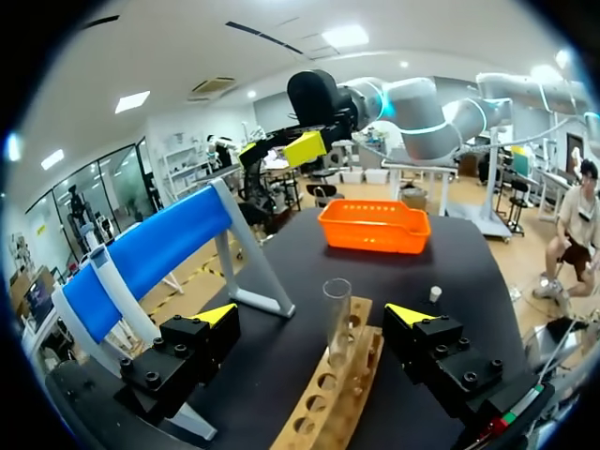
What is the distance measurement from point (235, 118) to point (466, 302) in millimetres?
6365

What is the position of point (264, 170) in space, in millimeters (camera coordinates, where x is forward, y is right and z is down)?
(2041, -485, -697)

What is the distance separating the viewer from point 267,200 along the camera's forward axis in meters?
1.84

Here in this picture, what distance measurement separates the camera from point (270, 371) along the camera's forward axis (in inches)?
10.42

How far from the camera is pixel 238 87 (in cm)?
335.5

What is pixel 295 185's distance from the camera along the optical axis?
2.62 metres

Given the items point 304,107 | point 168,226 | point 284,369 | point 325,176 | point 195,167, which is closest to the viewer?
point 168,226

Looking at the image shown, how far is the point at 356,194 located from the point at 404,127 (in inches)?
114.89

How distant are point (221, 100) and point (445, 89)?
570.2 centimetres

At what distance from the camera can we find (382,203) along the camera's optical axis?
1.866 feet

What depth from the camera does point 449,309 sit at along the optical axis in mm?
298

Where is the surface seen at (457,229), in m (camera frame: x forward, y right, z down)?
(0.522, 0.486, -0.017)

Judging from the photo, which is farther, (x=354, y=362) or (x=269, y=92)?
(x=269, y=92)

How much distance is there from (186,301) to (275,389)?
169.4cm

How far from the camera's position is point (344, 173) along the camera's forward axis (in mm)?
3581

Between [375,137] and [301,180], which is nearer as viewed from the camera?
[375,137]

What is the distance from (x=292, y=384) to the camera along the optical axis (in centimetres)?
24.1

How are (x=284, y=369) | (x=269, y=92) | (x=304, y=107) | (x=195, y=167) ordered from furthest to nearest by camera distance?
(x=269, y=92), (x=195, y=167), (x=284, y=369), (x=304, y=107)

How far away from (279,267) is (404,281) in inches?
12.14

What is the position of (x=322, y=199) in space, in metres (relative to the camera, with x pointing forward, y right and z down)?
(1.913, 0.120, -0.343)

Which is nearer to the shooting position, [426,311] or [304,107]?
[304,107]

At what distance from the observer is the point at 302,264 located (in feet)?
1.66

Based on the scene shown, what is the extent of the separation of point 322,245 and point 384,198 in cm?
261.3
